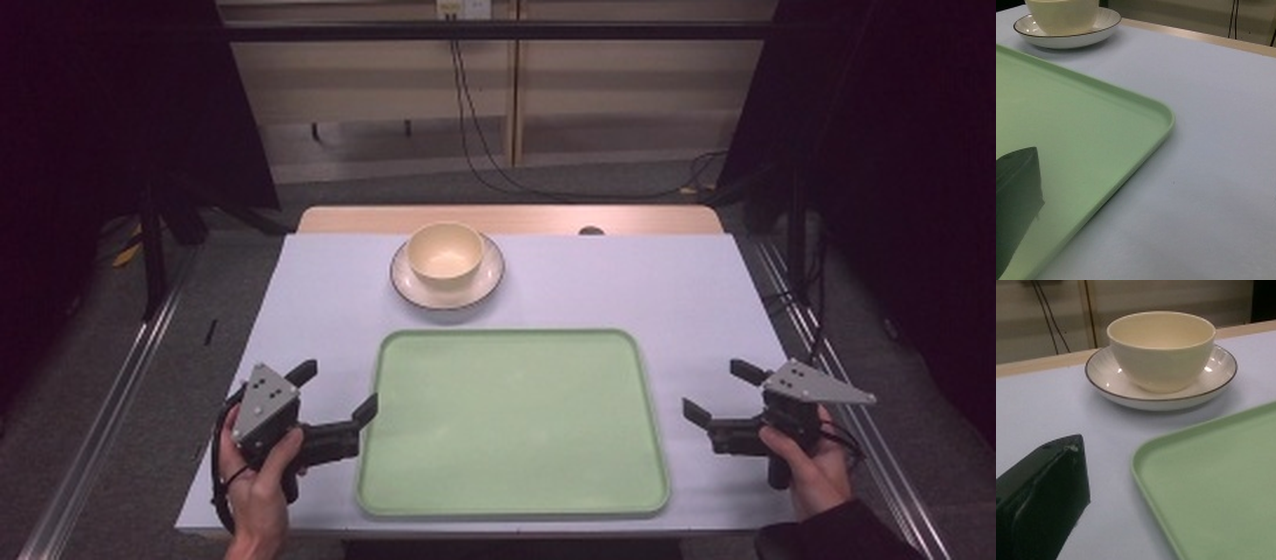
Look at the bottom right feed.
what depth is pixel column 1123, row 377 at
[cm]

40

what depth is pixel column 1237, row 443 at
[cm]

28

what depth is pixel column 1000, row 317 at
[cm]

138

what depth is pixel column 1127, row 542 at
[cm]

22

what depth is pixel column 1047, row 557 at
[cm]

7

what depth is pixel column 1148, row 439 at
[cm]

28

